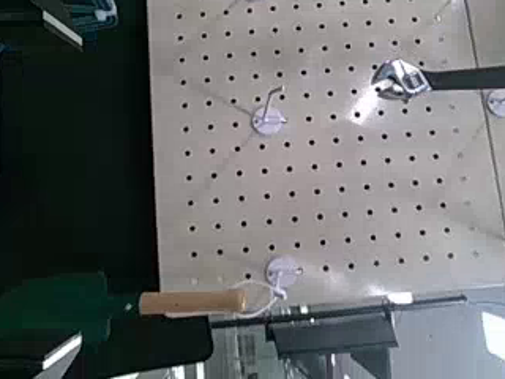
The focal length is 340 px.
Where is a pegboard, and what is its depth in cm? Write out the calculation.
Location: (359, 193)
Opposite edges: (155, 154), (486, 141)
Span in the image = √((486 − 155)² + (154 − 141)²) = 331 px
True span ≈ 39.1 cm
Distance = focal length × true span / span in the image = 340 × 39.1 / 331 = 40.2 cm
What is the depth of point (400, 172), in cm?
39.6
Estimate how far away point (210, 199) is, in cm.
39.0
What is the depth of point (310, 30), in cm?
41.7
